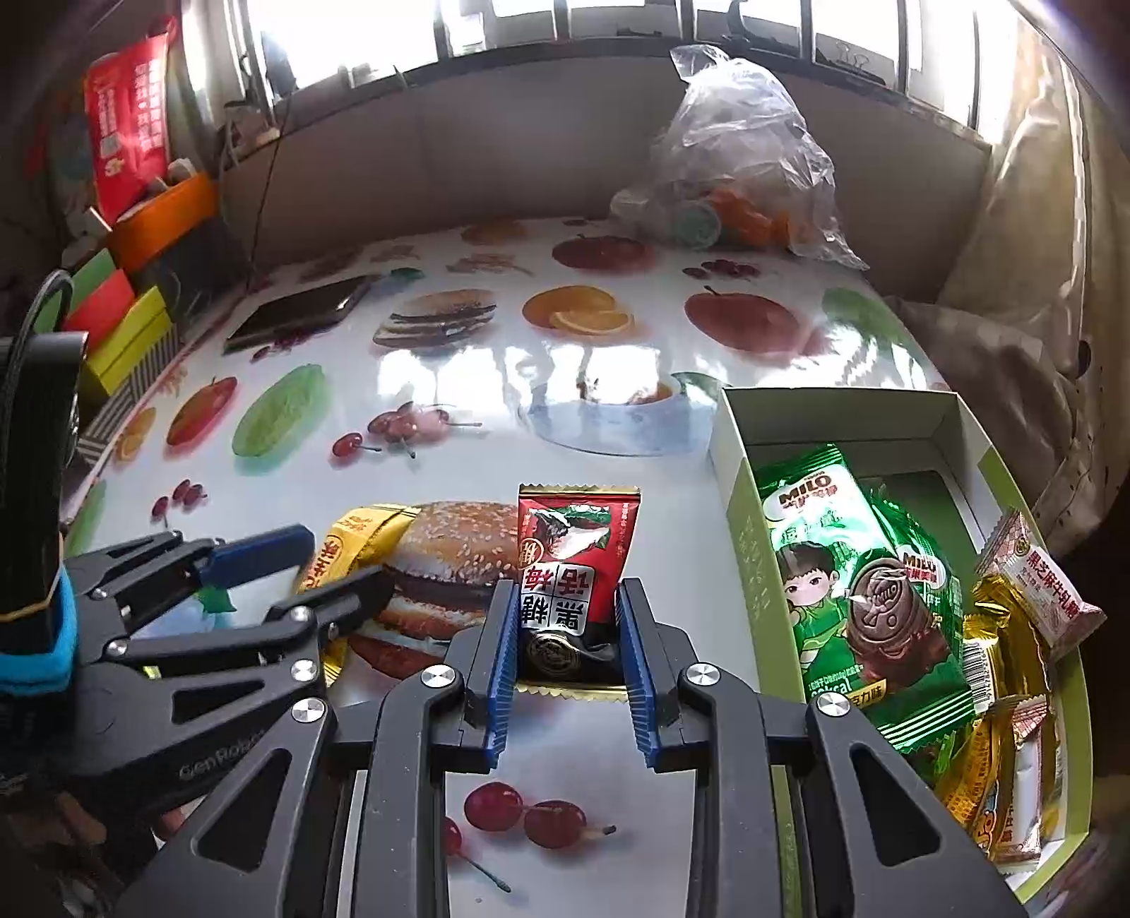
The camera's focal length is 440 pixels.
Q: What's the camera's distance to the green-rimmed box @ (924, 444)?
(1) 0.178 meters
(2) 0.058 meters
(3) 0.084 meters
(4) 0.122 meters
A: (1) 0.178 meters
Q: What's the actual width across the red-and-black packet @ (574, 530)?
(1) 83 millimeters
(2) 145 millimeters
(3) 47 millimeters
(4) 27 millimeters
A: (4) 27 millimeters
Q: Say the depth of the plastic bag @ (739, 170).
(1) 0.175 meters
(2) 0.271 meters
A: (2) 0.271 meters
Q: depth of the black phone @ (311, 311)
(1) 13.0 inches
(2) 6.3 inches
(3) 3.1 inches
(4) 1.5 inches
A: (1) 13.0 inches
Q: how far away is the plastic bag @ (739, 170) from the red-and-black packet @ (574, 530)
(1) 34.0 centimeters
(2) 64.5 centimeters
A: (1) 34.0 centimeters
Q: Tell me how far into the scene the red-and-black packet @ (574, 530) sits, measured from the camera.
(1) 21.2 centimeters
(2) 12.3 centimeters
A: (2) 12.3 centimeters
